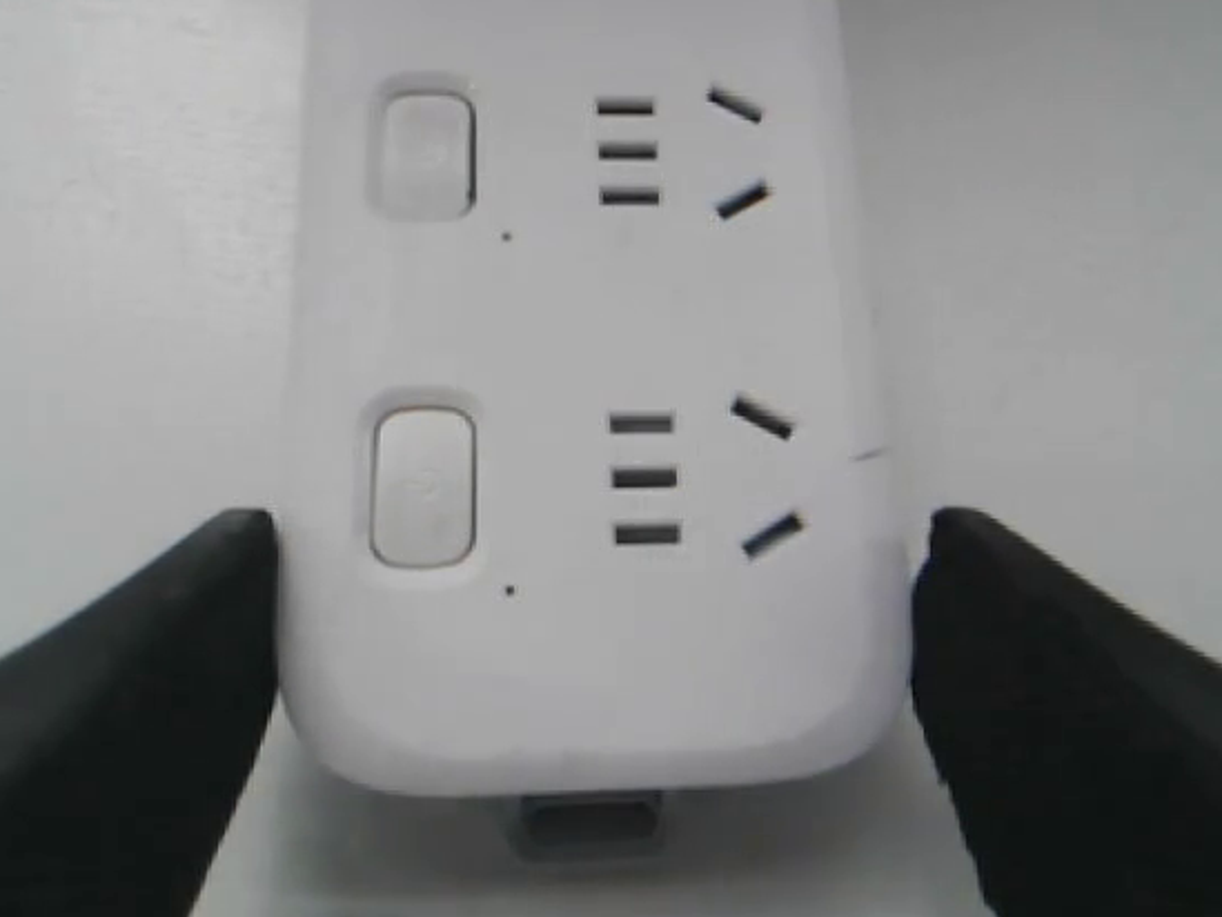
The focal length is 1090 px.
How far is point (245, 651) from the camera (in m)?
0.11
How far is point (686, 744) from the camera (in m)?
0.12
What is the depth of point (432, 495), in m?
0.12
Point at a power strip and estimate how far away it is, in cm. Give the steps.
Position in the image: (590, 539)
Endpoints: (297, 326), (869, 326)
Size in the image = 869 − 297 = 572 px
Real size ≈ 7.1 cm
Depth = focal length × real size / size in the image = 1090 × 7.1 / 572 = 13.5 cm
